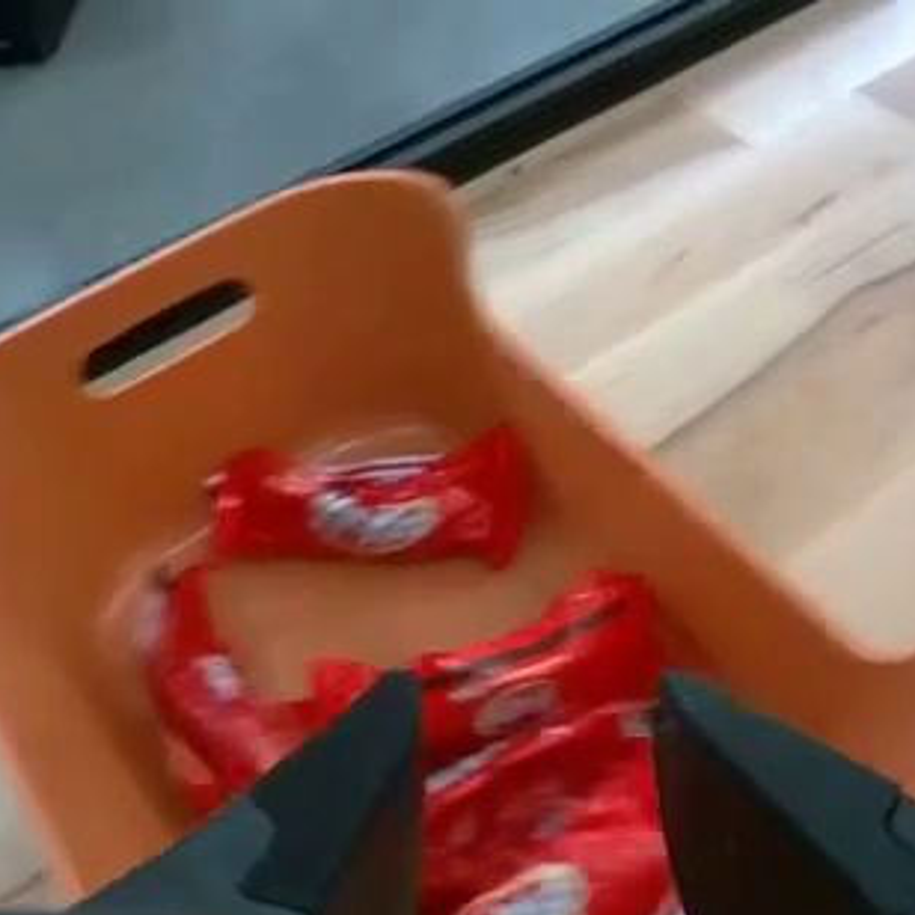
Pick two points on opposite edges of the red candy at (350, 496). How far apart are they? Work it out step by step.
Real size: about 8.5 cm
Endpoints: (209, 496), (527, 496)
Apparent size = 527 - 209 = 318 px
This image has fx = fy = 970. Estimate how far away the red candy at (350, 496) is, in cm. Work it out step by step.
Distance from the camera = focal length * real size / apparent size = 970 * 8.5 / 318 = 25.9 cm
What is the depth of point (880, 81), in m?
0.368
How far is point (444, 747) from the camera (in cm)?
20.8
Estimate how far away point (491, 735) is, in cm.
21.0
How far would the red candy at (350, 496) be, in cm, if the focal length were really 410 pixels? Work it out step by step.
Distance from the camera = focal length * real size / apparent size = 410 * 8.5 / 318 = 11.0 cm
